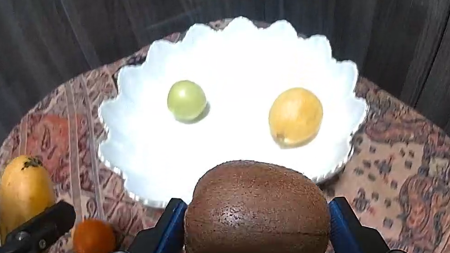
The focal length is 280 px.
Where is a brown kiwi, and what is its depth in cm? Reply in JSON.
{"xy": [257, 222], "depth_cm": 9.5}
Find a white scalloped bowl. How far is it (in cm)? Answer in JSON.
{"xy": [242, 65], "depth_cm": 37.4}
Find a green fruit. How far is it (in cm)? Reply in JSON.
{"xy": [185, 100], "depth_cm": 31.1}
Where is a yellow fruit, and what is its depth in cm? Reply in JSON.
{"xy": [295, 115], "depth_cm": 27.4}
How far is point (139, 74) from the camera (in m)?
0.332
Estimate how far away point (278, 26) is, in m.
0.360
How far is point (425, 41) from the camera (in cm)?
31.7
